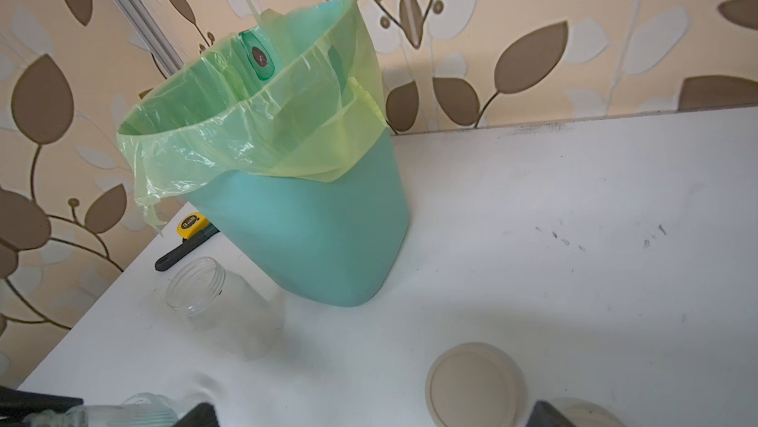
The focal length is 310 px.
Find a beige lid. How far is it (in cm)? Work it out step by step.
Pixel: (470, 381)
Edges: (426, 396), (517, 396)
Size in pixels = 517 - 426 = 91 px
Actual size ~ 8.0 cm
Depth = focal length * actual size / size in pixels = 310 * 8.0 / 91 = 27.3 cm
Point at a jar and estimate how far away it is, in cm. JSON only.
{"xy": [230, 316], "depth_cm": 34.8}
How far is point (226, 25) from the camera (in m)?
0.620
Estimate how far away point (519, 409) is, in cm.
27.6
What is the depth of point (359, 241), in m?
0.340
